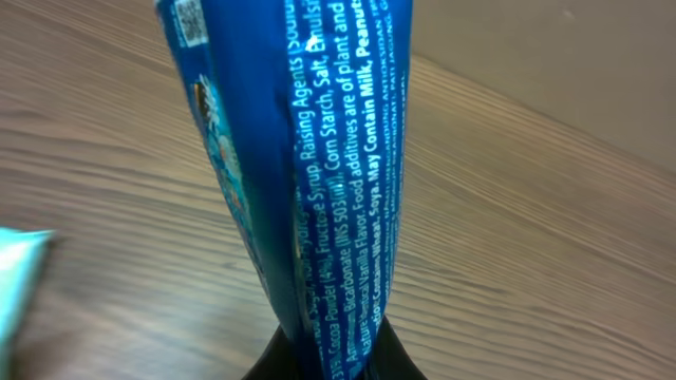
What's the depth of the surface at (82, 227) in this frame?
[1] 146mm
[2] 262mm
[2] 262mm

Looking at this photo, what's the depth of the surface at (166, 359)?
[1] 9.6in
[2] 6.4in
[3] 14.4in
[1] 9.6in

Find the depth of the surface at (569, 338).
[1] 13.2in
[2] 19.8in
[1] 13.2in

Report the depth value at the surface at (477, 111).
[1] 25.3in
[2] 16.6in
[2] 16.6in

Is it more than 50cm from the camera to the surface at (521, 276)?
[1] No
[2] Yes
[1] No

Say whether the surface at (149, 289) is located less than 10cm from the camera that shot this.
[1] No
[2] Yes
[1] No

